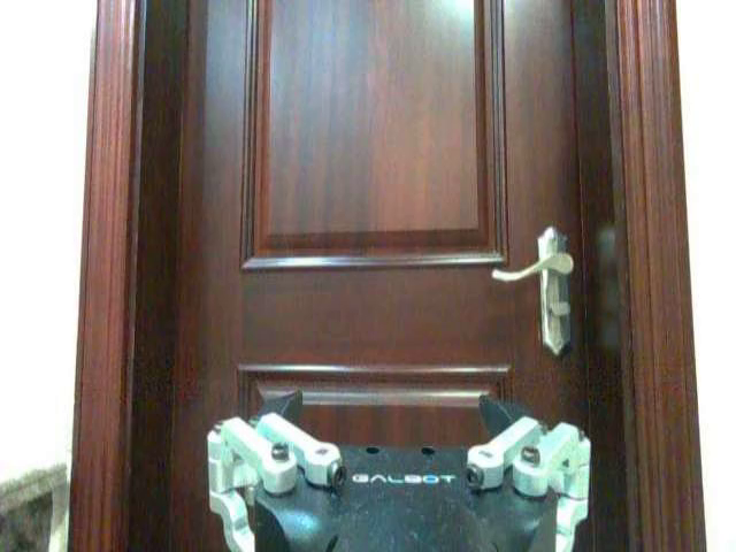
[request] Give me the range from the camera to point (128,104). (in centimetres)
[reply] About 55.3 centimetres.
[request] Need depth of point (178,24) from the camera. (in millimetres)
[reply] About 637 millimetres.
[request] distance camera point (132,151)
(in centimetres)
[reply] About 55.3 centimetres.
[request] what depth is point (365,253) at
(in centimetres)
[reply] About 61.9 centimetres.
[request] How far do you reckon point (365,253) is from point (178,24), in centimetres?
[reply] About 43.6 centimetres.
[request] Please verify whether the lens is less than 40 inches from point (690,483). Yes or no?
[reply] Yes.
